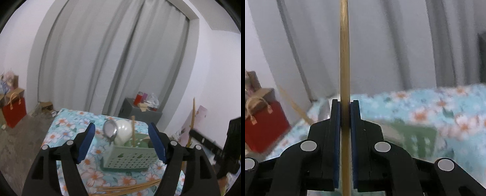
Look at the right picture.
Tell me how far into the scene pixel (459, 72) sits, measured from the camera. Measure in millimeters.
Roughly 1141 millimeters from the viewpoint.
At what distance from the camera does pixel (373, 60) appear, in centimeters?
I'd say 135.0 centimeters.
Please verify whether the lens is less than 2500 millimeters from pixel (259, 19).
yes
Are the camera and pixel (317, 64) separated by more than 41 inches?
yes
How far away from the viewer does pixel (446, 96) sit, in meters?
Estimated at 0.473 meters.
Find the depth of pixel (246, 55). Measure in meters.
Approximately 1.323 meters.
